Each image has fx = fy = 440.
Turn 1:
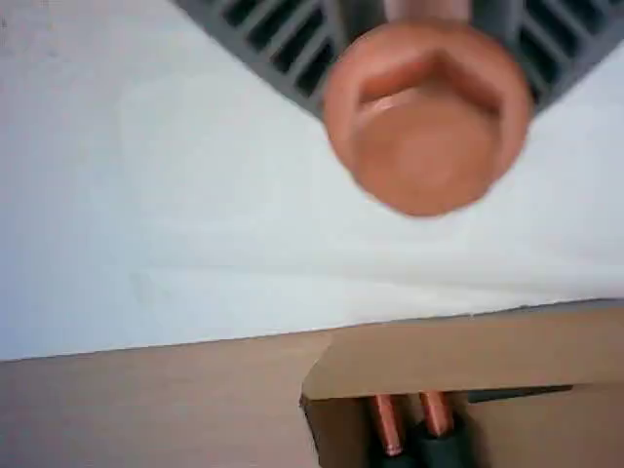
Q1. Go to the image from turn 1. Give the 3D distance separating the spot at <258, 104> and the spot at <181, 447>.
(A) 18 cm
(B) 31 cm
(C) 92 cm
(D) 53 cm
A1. A

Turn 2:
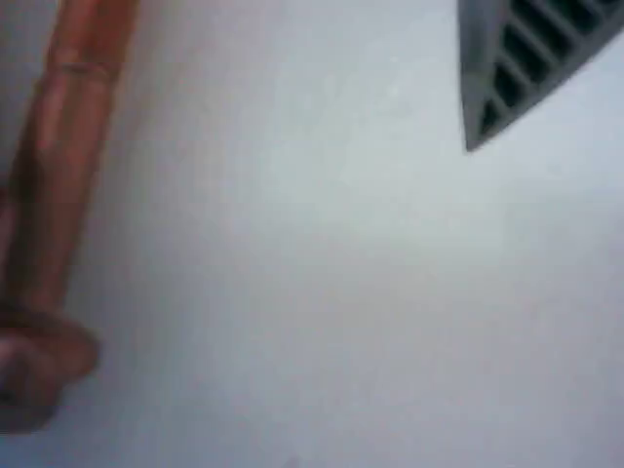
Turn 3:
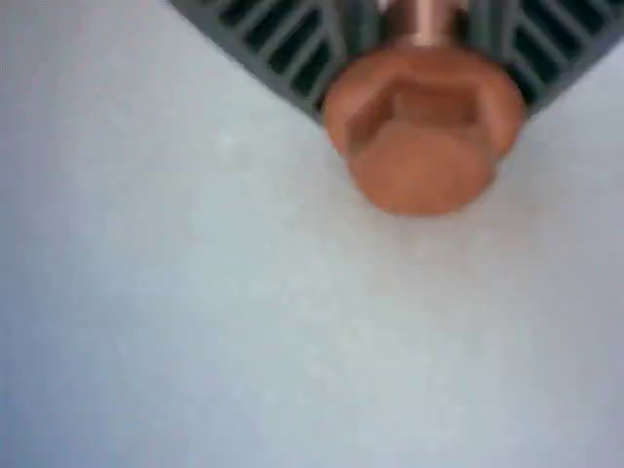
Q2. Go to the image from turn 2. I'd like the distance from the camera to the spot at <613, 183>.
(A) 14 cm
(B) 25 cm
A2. A

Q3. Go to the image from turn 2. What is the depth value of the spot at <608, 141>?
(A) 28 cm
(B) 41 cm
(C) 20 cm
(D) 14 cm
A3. D

